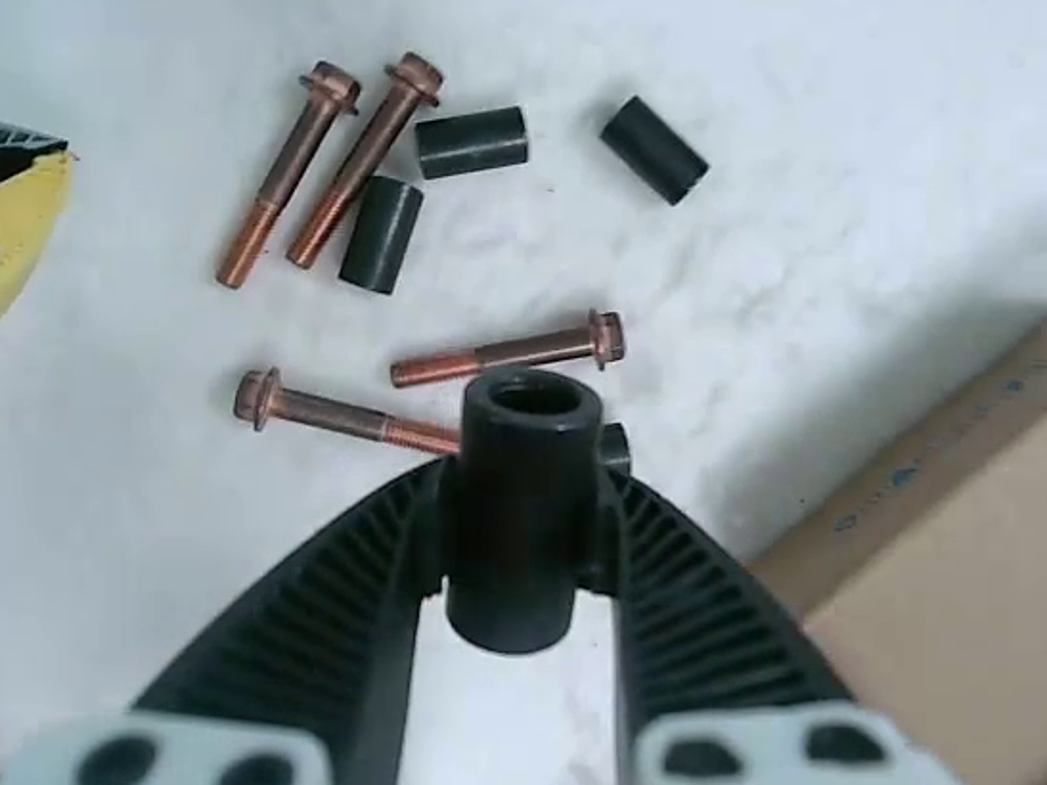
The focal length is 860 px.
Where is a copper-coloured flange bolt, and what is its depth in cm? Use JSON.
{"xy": [416, 77], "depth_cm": 26.5}
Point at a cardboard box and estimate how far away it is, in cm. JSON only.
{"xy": [963, 579], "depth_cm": 29.0}
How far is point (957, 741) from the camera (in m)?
0.294
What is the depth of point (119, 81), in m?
0.269
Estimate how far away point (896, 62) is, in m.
0.284
